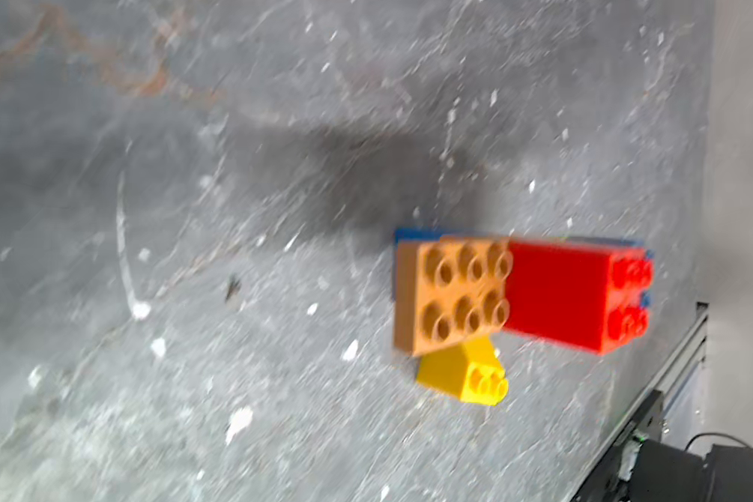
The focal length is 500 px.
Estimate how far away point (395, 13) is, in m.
0.202
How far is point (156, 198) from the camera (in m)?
0.143
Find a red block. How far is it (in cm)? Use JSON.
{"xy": [575, 288], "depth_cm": 16.3}
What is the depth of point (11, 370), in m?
0.123
